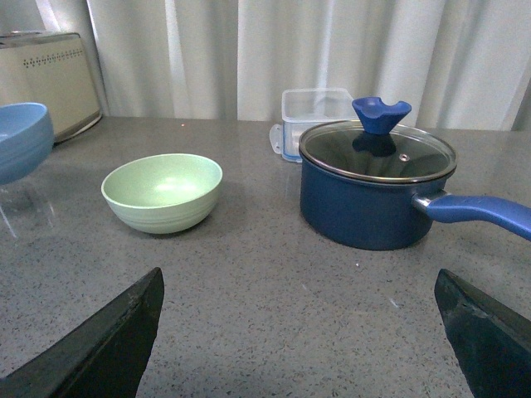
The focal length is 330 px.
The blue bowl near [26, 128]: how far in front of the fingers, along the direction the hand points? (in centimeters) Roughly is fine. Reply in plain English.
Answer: For the fingertips to be even with the blue bowl near [26, 128], the arm must advance 25 centimeters.
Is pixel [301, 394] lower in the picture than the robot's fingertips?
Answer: Yes.
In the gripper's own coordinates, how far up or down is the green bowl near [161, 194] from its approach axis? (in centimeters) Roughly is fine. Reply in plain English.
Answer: In the gripper frame, the vertical correction needed to align with the green bowl near [161, 194] is 14 centimeters down.
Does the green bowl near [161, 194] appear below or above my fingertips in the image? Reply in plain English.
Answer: The green bowl near [161, 194] appears above the fingertips in the image.
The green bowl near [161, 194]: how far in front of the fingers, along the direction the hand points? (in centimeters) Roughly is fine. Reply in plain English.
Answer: For the fingertips to be even with the green bowl near [161, 194], the arm must advance 30 centimeters.
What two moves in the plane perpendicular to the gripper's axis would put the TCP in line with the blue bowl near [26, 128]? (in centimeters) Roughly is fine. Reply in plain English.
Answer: To line the gripper up with the blue bowl near [26, 128] in its own frame, it should move 26 centimeters to the left and 3 centimeters down.
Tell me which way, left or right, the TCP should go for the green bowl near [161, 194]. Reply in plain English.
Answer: Aligning the TCP with the green bowl near [161, 194] requires a shift to the left.
